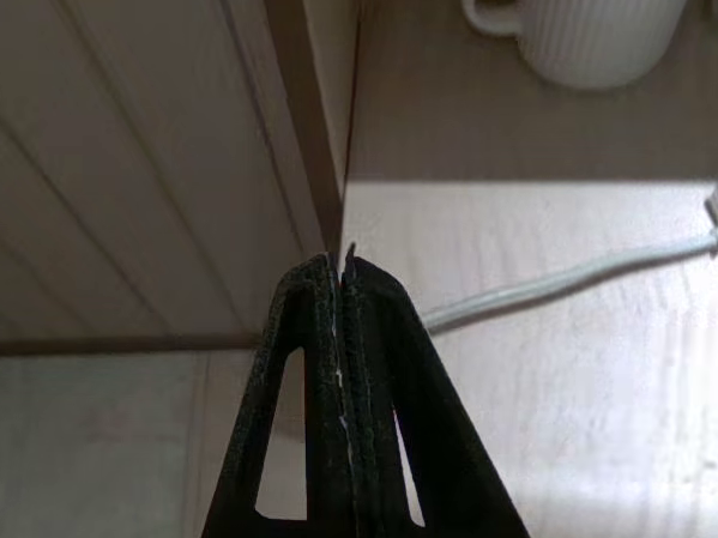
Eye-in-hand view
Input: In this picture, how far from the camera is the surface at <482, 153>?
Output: 45.6 cm.
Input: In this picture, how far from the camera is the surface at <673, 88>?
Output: 46.4 cm.
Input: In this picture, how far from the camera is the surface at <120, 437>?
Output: 108.4 cm.
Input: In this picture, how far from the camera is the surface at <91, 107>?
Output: 62.6 cm.
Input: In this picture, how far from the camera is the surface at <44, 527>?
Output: 104.1 cm.
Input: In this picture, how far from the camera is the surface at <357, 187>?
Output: 45.2 cm.
